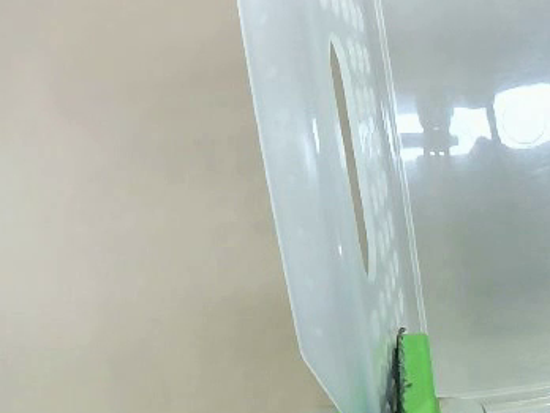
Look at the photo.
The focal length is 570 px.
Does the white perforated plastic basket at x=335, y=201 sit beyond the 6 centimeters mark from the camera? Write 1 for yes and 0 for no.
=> 1
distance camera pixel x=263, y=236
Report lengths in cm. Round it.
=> 21 centimeters.
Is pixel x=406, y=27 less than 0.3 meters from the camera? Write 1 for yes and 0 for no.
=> 1
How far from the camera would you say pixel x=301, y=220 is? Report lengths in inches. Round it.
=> 4 inches.
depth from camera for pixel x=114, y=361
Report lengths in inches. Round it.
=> 10 inches.
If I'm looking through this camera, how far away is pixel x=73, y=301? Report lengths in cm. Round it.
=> 25 centimeters.
